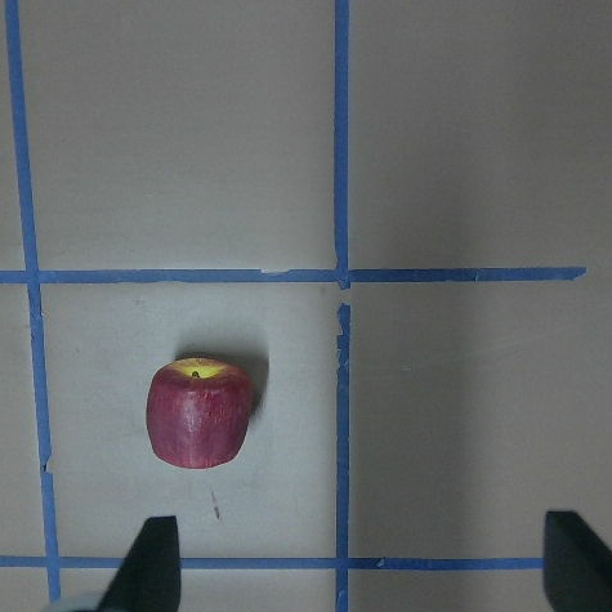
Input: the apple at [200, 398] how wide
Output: 0.071 m
